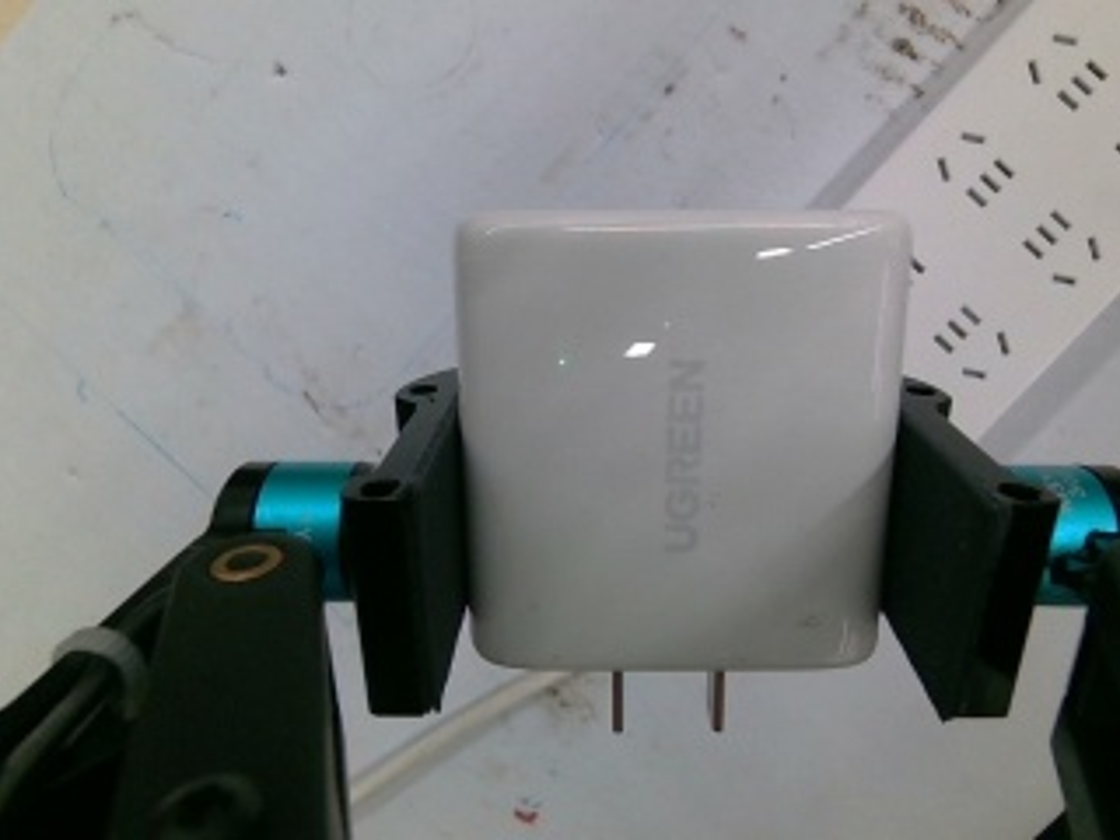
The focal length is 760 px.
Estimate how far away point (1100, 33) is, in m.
0.244
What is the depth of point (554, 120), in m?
0.285
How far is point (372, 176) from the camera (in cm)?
29.0
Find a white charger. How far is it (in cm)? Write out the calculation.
Pixel: (684, 337)
Edge pixels: (684, 215), (684, 670)
Size in pixels = 670 - 215 = 455 px
Actual size ≈ 5.5 cm
Depth = focal length × actual size / size in pixels = 760 × 5.5 / 455 = 9.2 cm
